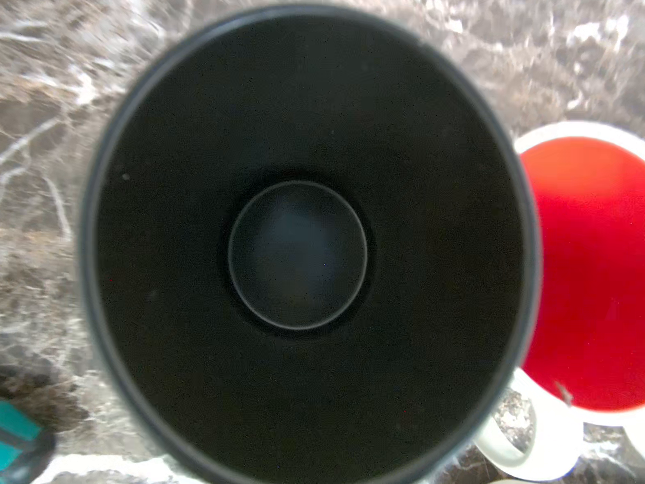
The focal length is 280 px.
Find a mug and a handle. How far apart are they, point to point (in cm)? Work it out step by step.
Mug: at (609, 368), depth ≈ 9.3 cm
Handle: at (550, 457), depth ≈ 9.1 cm
Difference across the image ≈ 3.5 cm
Depth difference = 9.3 - 9.1 = 0.2 cm
Distance = √(difference across the image² + depth difference²) = √(3.5² + 0.2²) = 3.5 cm
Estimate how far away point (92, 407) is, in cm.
14.2
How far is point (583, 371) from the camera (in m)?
0.095
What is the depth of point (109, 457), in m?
0.139
